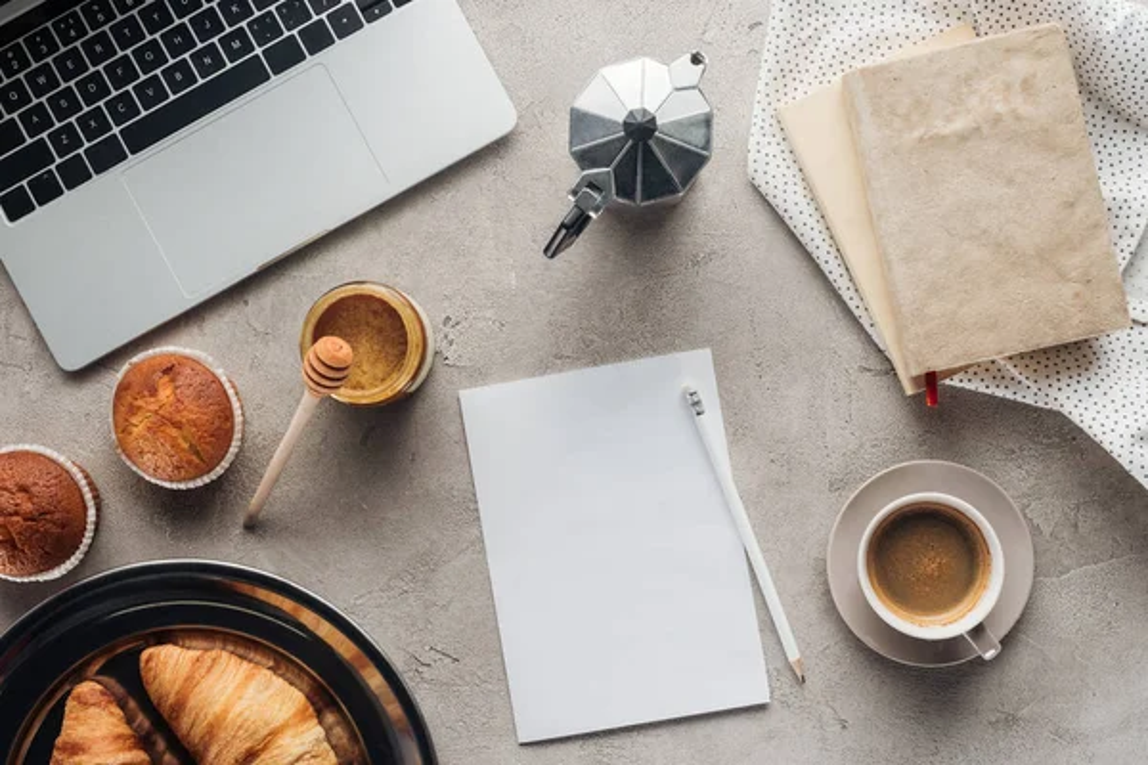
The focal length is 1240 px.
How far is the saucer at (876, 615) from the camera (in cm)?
94.5
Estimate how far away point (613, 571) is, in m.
0.960
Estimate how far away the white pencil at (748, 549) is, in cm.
95.2
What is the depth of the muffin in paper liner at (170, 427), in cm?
91.9
